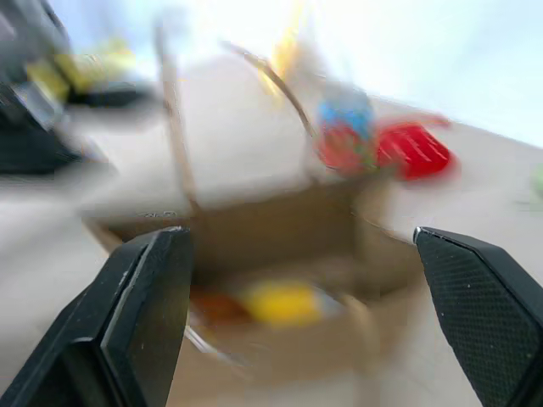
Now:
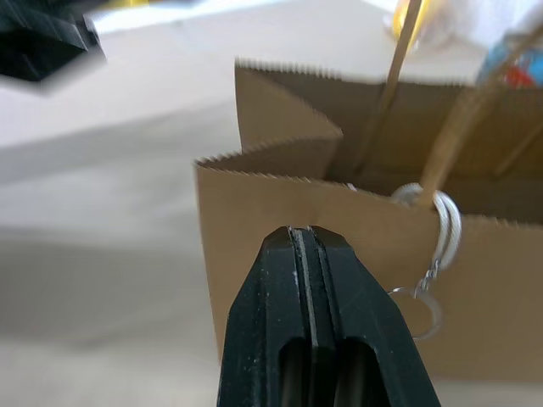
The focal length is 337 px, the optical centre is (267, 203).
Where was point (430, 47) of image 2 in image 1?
[305, 100]
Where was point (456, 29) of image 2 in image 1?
[325, 81]
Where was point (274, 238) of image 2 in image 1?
on the gripper
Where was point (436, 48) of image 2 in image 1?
[310, 101]
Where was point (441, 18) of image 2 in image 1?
[312, 74]
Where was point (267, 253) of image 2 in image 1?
on the gripper
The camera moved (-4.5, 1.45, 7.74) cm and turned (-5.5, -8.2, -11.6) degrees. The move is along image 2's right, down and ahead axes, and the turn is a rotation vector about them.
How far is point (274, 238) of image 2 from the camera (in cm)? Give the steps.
Match in image 1: it moves with the camera, so can't triangulate
Depth: about 8.0 cm
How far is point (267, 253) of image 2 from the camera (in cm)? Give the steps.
Match in image 1: it moves with the camera, so can't triangulate
Depth: about 7.3 cm
